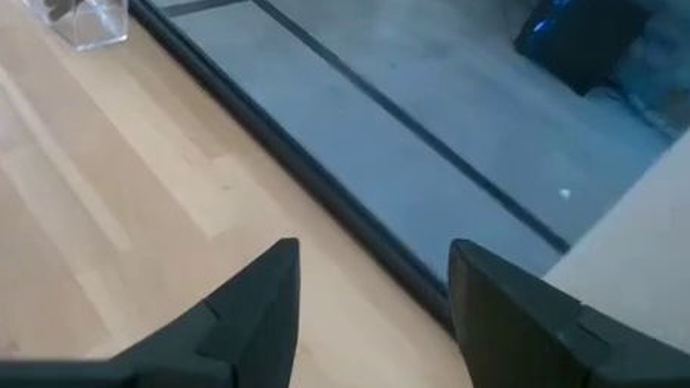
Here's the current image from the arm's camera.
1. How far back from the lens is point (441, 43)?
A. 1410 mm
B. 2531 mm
B
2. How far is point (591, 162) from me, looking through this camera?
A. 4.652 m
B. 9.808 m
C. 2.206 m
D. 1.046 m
C
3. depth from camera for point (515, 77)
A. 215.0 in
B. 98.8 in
B
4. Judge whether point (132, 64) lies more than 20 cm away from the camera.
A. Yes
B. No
A
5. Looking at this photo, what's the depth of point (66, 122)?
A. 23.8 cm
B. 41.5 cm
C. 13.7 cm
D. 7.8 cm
B
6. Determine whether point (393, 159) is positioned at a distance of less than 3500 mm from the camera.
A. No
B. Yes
B
